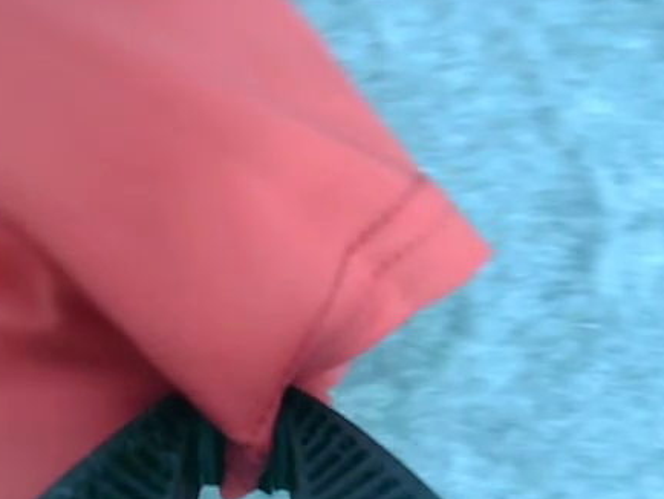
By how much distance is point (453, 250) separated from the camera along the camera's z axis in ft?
0.486

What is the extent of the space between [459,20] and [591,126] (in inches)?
1.47

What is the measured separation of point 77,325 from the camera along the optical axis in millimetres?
140

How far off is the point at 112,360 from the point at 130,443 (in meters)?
0.043

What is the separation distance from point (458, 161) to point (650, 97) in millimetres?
43

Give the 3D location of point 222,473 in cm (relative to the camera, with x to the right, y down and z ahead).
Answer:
(-1.8, 3.8, 11.5)

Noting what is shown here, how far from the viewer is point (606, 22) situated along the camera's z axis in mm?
154

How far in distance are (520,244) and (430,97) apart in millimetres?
39

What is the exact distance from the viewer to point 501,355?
149 millimetres

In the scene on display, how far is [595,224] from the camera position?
15.0 cm

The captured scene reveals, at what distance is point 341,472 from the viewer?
0.096 m

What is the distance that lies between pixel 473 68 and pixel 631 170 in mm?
41

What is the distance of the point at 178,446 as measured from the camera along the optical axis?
105 mm

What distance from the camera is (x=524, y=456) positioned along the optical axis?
0.479 feet

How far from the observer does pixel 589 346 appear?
0.482 feet

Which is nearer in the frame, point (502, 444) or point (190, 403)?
point (190, 403)

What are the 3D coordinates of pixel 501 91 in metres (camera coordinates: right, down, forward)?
(0.038, -0.035, 0.155)

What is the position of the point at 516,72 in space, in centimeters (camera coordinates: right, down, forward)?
(4.1, -3.9, 15.5)

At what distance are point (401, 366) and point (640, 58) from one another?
8.5 cm

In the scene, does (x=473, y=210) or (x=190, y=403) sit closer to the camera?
(x=190, y=403)

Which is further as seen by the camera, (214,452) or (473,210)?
(473,210)
